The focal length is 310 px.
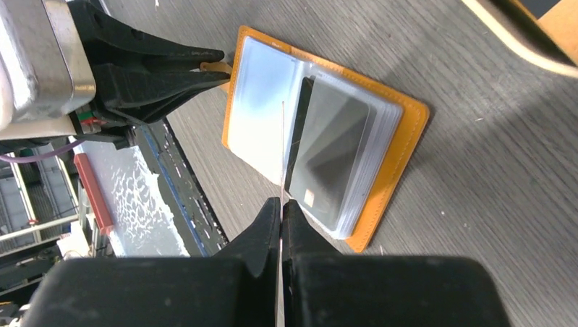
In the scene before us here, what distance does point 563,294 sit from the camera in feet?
0.438

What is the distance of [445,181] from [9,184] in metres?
4.485

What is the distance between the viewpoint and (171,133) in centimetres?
38.7

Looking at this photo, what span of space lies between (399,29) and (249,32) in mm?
118

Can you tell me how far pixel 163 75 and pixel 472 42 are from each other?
178 millimetres

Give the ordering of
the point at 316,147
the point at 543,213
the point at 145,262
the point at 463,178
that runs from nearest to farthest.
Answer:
1. the point at 145,262
2. the point at 543,213
3. the point at 463,178
4. the point at 316,147

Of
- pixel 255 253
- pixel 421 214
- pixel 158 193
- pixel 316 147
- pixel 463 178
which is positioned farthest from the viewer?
pixel 158 193

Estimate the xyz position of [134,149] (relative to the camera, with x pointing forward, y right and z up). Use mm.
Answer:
(485, -240, 22)

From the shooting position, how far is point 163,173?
0.422 m

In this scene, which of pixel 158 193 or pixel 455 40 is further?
pixel 158 193

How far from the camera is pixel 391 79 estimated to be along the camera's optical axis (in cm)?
16.7

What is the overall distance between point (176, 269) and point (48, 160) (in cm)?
445.7

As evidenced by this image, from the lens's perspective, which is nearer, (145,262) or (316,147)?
(145,262)

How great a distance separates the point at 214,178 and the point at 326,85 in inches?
7.40

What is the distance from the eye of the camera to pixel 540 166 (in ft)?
0.424

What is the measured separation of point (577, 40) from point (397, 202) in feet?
0.374

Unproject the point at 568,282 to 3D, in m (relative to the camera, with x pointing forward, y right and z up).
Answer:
(0.131, 0.118, -0.050)

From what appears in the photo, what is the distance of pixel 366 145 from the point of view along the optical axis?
0.560ft

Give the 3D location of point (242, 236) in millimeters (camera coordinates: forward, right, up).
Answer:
(95, -14, -22)

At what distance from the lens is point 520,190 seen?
0.136 meters

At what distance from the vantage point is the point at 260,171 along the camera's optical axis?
0.255 m

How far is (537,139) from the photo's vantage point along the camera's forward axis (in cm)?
12.8
